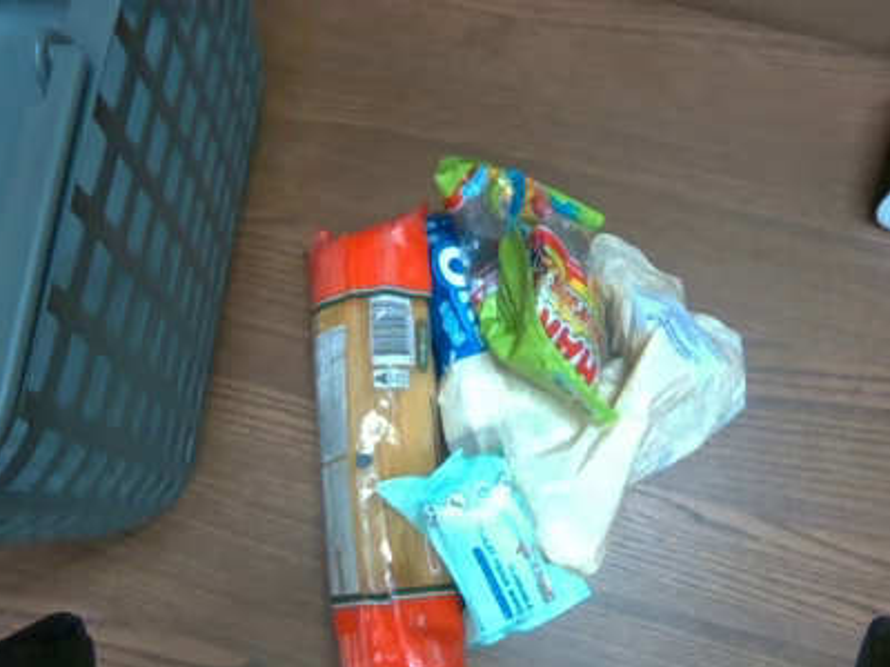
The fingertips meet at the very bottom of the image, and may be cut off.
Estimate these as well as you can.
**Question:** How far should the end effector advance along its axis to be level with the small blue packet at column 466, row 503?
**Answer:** 10.1 inches.

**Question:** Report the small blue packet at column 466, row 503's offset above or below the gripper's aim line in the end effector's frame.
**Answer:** 5.9 inches down.

